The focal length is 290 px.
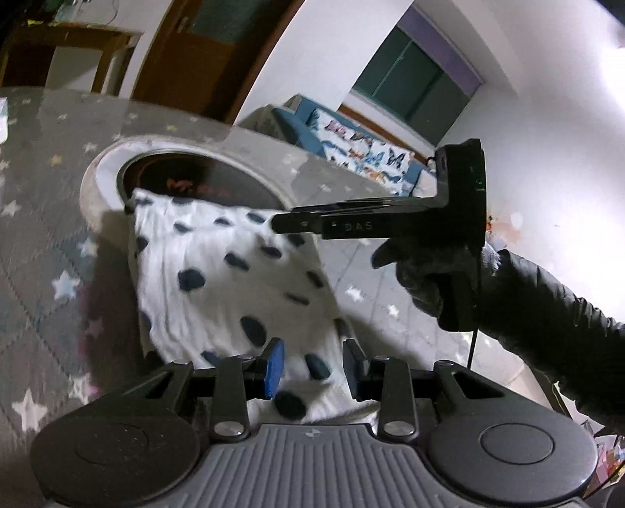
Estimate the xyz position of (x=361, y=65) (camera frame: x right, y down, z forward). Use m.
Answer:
(0.416, -1.625, 2.111)

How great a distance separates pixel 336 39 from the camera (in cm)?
188.8

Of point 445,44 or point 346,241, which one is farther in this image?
point 445,44

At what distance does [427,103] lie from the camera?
324.7 centimetres

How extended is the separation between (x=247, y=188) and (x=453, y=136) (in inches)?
157.53

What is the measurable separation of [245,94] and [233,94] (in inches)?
9.36

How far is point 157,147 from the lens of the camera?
1.203ft

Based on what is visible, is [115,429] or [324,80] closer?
[115,429]

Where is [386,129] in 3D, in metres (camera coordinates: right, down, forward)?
(0.840, -1.434, 3.069)

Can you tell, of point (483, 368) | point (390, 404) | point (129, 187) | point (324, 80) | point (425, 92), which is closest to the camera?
point (390, 404)

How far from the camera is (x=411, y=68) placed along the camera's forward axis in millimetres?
2847

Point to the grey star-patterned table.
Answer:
(38, 218)

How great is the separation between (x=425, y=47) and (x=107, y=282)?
3.83 m

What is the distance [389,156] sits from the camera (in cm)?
256.7

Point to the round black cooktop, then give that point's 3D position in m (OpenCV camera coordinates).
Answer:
[183,175], at (-0.168, -0.105, 0.347)

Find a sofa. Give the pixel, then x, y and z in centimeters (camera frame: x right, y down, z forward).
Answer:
(352, 144), at (33.1, -93.2, 234.4)

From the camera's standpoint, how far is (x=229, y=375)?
0.268ft

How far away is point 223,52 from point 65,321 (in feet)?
8.14

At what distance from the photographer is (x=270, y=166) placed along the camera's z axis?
524 millimetres

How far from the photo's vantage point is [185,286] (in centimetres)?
16.6
